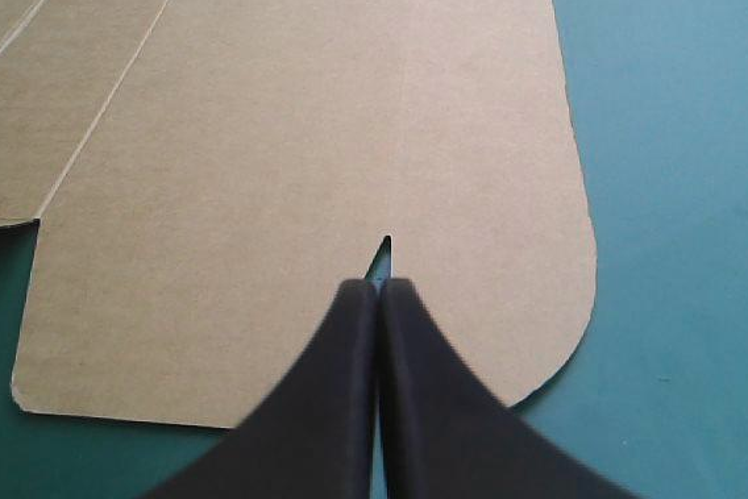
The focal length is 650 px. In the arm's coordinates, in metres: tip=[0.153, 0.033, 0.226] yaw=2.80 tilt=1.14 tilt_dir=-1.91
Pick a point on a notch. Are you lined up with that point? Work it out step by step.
Notch: at (385, 248)
Spot straight below the gripper: below the picture
Gap right in the picture ≈ 0.008 m
Gap up in the picture ≈ 0.121 m
Picture right, in the arm's axes = (cos(yaw), sin(yaw)) = (cos(2.80), sin(2.80)) = (-0.942, 0.335)
Picture up, in the arm's axes = (-sin(yaw), cos(yaw)) = (-0.335, -0.942)
Move = gap right * picture right + gap up * picture up = 0.008 * (-0.942, 0.335) + 0.121 * (-0.335, -0.942) = (-0.048, -0.111) m
Goal = tip + move = (0.153, 0.033) + (-0.048, -0.111) = (0.105, -0.078) m
Length of the move = sqrt((-0.048)^2 + (-0.111)^2) = 0.121 m
Lined up (within 0.02 m)? 0.121 >= 0.02, so no
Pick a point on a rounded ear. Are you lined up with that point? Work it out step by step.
Rounded ear: at (499, 131)
Spot straight below the gripper: below the picture
Gap right in the picture ≈ 0.071 m
Gap up in the picture ≈ 0.195 m
Picture right, in the arm's axes = (cos(yaw), sin(yaw)) = (cos(2.80), sin(2.80)) = (-0.942, 0.335)
Picture up, in the arm's axes = (-sin(yaw), cos(yaw)) = (-0.335, -0.942)
Move = gap right * picture right + gap up * picture up = 0.071 * (-0.942, 0.335) + 0.195 * (-0.335, -0.942) = (-0.132, -0.160) m
Goal = tip + move = (0.153, 0.033) + (-0.132, -0.160) = (0.021, -0.127) m
Length of the move = sqrt((-0.132)^2 + (-0.160)^2) = 0.207 m
Lined up (within 0.02 m)? 0.207 >= 0.02, so no
